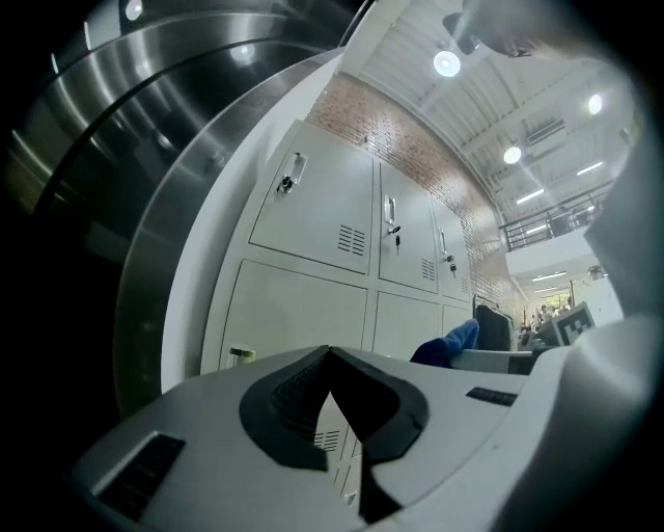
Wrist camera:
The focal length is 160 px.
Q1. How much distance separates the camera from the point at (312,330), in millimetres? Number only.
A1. 272

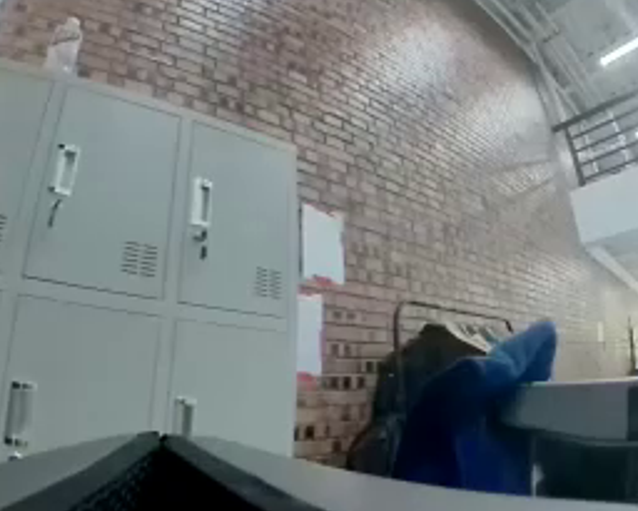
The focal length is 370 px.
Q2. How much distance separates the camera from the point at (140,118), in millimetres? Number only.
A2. 691

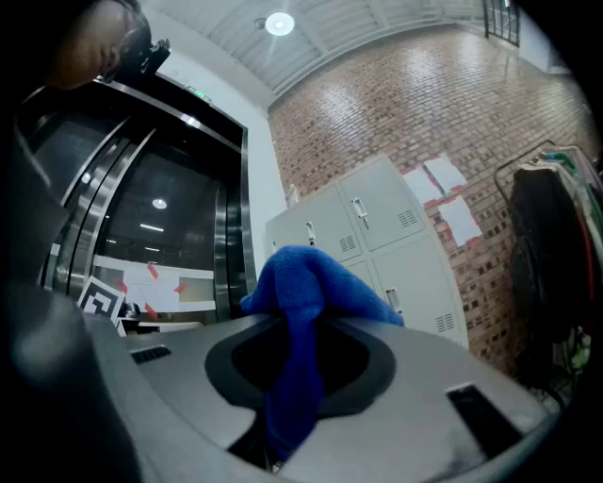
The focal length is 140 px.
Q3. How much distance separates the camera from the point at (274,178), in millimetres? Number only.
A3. 1598

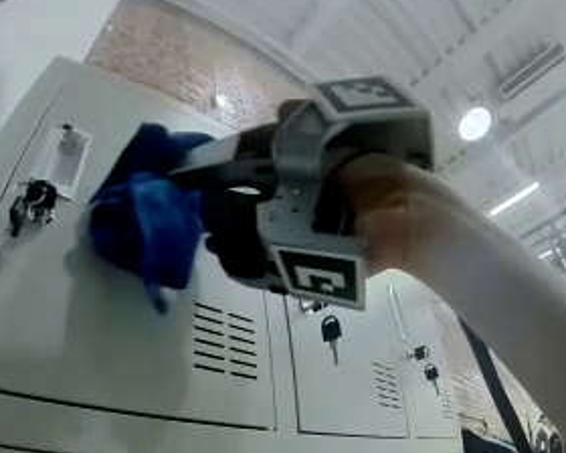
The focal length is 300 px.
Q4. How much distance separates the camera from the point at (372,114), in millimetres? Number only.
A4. 202

